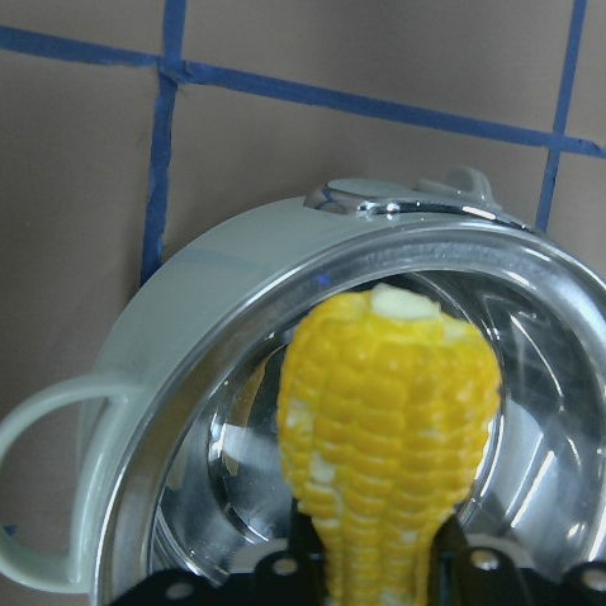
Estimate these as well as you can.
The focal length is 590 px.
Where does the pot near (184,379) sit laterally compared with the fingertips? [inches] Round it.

Should be 2 inches left.

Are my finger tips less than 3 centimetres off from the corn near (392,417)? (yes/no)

no

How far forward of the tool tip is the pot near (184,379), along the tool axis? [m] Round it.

Still 0.02 metres.

